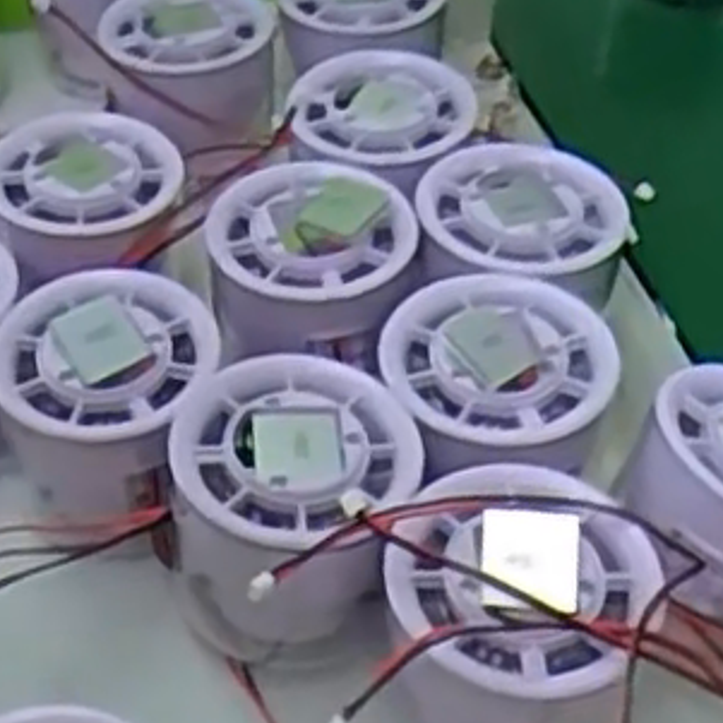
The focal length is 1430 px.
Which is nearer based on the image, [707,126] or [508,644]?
[508,644]

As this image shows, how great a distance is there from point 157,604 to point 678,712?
5.04 inches

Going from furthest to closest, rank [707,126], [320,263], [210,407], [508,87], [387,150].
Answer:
1. [707,126]
2. [508,87]
3. [387,150]
4. [320,263]
5. [210,407]

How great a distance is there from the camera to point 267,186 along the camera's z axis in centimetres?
40.7

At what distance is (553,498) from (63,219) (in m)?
0.164

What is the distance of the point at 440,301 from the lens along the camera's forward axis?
374 millimetres

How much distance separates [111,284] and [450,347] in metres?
0.091

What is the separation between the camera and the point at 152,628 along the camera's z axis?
0.363 m

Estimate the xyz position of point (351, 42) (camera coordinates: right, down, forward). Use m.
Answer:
(-0.003, -0.105, 0.464)

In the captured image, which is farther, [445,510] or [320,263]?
[320,263]

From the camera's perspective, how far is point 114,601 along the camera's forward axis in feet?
1.214

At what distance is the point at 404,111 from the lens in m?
0.435

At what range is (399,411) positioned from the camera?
348 millimetres

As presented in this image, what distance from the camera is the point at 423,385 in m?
0.358

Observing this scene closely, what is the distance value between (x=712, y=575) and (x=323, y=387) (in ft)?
0.321

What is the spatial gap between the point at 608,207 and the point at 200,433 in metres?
0.143

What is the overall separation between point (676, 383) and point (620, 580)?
58mm

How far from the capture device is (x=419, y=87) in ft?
1.449

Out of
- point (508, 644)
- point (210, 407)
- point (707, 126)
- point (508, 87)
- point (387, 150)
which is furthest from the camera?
point (707, 126)

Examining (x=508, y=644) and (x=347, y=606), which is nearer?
(x=508, y=644)

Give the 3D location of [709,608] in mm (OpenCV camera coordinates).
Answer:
(79, 56, 341)

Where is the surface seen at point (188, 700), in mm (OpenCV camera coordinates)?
(-41, 80, 348)

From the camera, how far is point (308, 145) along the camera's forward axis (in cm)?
42.4
